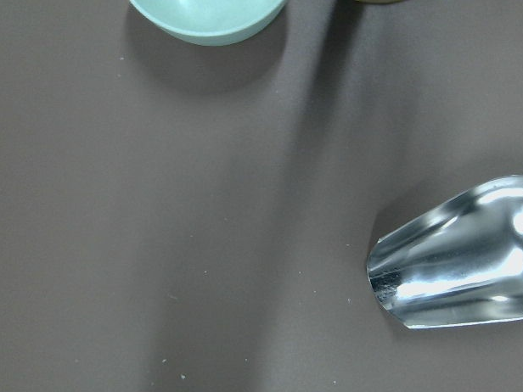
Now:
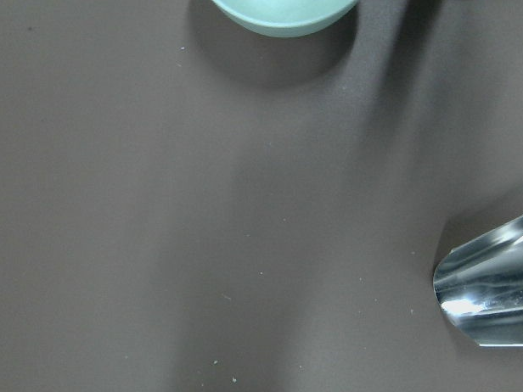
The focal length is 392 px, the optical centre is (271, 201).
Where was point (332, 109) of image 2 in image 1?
[266, 112]
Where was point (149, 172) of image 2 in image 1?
[93, 180]
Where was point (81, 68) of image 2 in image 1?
[23, 81]
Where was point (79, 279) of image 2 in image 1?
[28, 288]
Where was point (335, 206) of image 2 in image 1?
[274, 204]
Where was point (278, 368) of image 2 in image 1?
[225, 362]
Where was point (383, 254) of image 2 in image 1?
[320, 247]
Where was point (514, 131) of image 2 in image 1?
[435, 125]
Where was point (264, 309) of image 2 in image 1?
[210, 306]
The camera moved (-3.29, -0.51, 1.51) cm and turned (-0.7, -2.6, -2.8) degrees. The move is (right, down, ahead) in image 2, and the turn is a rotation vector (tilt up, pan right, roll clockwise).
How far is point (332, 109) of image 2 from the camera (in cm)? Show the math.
Match in image 1: (266, 112)
Lens distortion: small
With the camera's turn undone = (266, 112) rotated by (0.7, 2.6, 2.8) degrees = (288, 107)
Disparity in x = 288 - 332 = -44 px
Pixels from centre = 288 - 271 = 17 px
Depth = (focal length × move right - pixels from centre × move ahead) / disparity = (392 × (-3.29) - 17 × 1.51) / (-44) = (-1289.68 - 25.67) / (-44) = -1315.35 / (-44) = 29.9 cm
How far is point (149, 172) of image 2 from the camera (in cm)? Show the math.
Match in image 1: (93, 180)
Lens distortion: small
With the camera's turn undone = (93, 180) rotated by (0.7, 2.6, 2.8) degrees = (115, 168)
Disparity in x = 115 - 149 = -34 px
Pixels from centre = 115 - 271 = -156 px
Depth = (focal length × move right - pixels from centre × move ahead) / disparity = (392 × (-3.29) - (-156) × 1.51) / (-34) = (-1289.68 - (-235.56)) / (-34) = -1054.12 / (-34) = 31.0 cm
